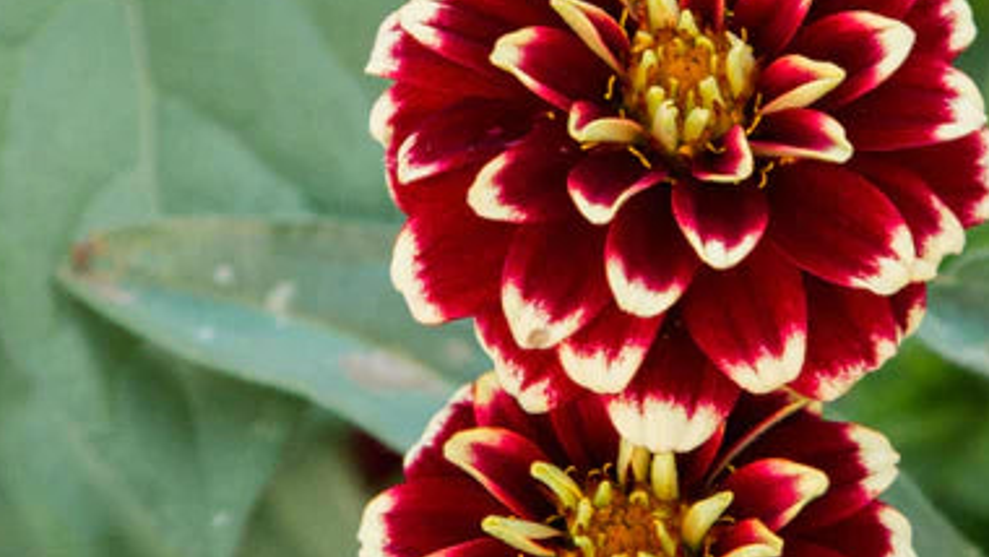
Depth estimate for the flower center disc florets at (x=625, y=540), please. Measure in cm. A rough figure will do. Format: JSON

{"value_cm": 23}

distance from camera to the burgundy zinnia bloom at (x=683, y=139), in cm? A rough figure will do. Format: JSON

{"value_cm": 22}

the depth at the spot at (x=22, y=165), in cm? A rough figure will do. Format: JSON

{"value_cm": 28}

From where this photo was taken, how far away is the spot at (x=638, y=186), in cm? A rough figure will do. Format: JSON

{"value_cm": 22}

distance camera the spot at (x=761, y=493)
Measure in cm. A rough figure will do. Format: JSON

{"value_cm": 22}

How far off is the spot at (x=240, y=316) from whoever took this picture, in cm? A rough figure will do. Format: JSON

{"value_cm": 26}

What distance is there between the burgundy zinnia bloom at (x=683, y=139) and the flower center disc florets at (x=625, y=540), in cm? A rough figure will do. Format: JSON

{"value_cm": 3}

